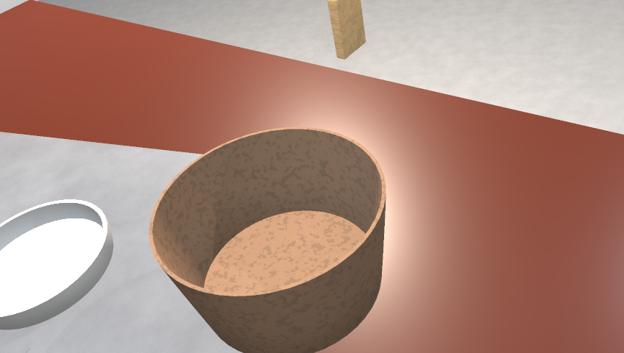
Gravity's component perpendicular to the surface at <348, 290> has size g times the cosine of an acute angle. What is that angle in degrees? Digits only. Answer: 82
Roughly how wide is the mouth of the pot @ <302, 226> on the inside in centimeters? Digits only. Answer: 15
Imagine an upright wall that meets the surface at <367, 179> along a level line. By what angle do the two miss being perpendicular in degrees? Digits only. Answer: 83
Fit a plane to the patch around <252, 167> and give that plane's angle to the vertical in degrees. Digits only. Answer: 8
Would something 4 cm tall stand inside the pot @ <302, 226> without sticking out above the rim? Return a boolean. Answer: true
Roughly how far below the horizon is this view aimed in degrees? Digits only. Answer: 39
